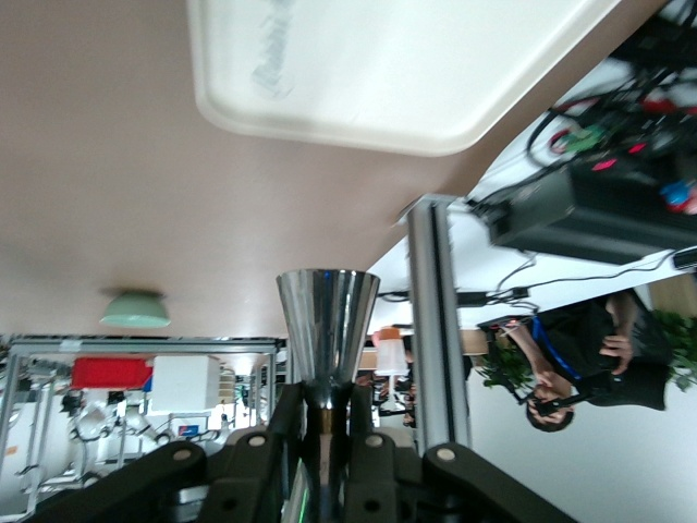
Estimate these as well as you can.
### How far is it from point (185, 166) over to point (108, 484) (cm)?
35.1 cm

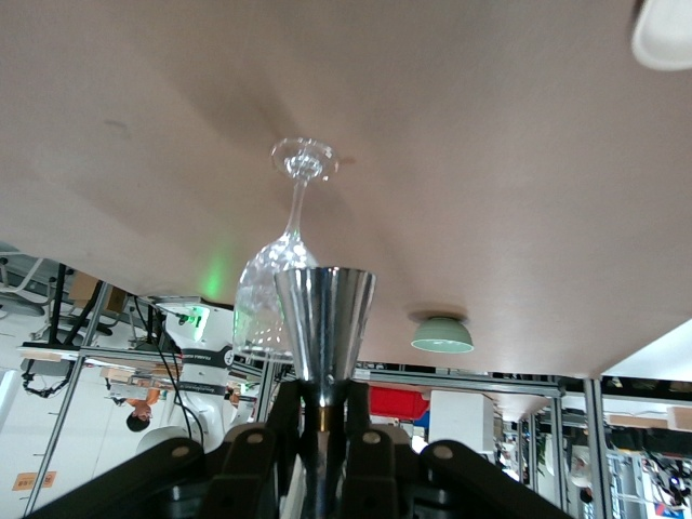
### How far is it from point (433, 344) over to point (346, 209) (cm)?
52.1 cm

